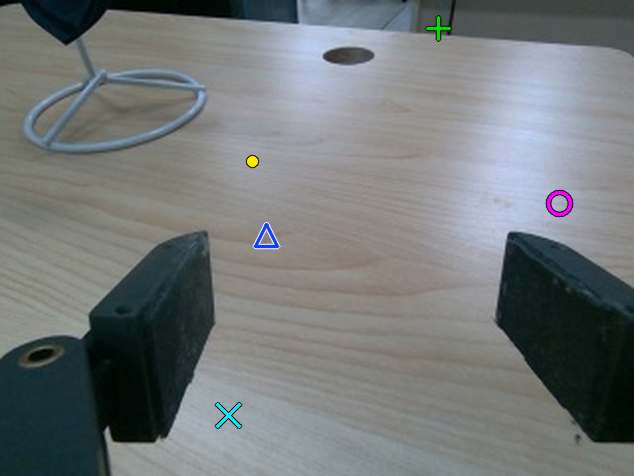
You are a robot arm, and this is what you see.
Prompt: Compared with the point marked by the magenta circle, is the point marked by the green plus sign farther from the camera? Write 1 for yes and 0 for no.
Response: 1

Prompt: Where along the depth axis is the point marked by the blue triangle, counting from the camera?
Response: About 8.8 inches.

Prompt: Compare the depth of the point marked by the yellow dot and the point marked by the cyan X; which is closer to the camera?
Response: The point marked by the cyan X.

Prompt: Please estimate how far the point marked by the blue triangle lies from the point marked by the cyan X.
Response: About 3.8 inches.

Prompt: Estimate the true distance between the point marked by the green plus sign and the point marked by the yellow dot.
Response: About 52.5 inches.

